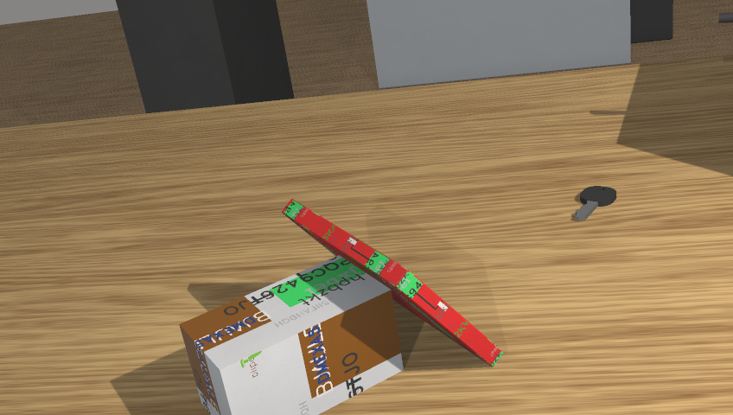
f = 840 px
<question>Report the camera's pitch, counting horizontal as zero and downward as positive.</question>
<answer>25°</answer>
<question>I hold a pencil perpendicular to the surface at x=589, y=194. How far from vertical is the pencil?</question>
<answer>0°</answer>
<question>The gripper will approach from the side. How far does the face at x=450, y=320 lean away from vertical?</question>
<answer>0°</answer>
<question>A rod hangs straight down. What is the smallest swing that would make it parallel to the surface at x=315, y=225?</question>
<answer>55°</answer>
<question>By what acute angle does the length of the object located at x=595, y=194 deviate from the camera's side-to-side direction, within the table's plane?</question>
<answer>54°</answer>
